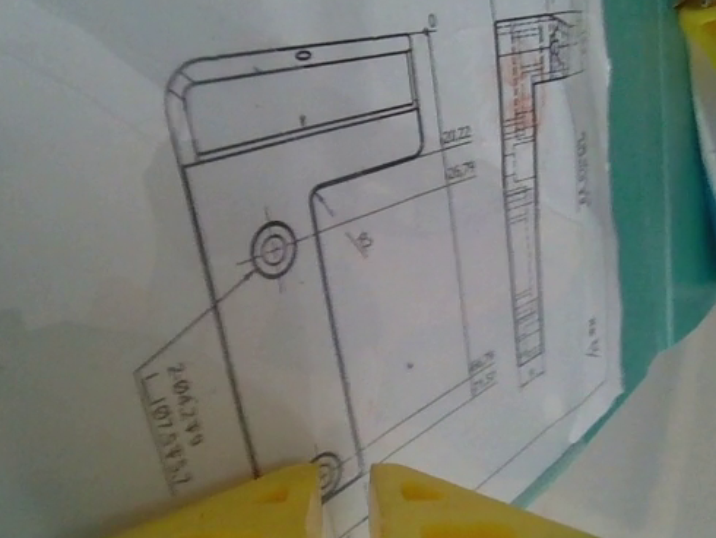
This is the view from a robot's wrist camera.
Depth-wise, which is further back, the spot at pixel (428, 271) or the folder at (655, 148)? folder at (655, 148)
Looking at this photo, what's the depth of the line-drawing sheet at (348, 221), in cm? 9.6
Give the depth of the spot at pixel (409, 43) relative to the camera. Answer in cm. 10.1
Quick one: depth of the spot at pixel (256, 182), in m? 0.083
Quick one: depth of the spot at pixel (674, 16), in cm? 17.1
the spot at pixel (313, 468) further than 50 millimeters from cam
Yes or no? Yes.
